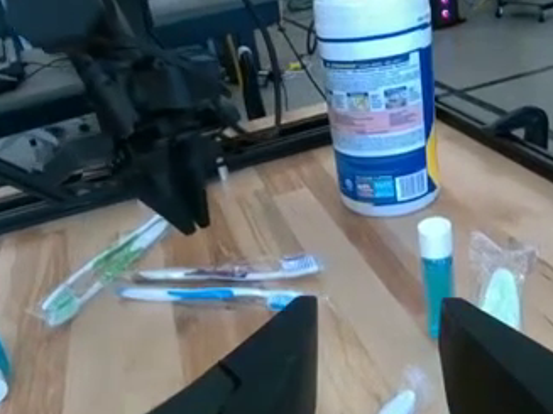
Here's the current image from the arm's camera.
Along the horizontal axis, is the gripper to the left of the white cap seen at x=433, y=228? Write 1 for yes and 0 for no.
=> 1
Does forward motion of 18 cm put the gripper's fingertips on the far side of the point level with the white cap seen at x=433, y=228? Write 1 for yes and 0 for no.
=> 0
